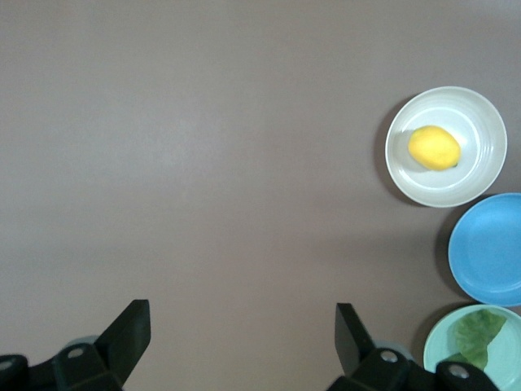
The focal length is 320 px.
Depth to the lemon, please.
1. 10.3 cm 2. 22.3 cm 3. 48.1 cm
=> 3. 48.1 cm
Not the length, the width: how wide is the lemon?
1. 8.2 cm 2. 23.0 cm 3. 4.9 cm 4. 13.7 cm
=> 1. 8.2 cm
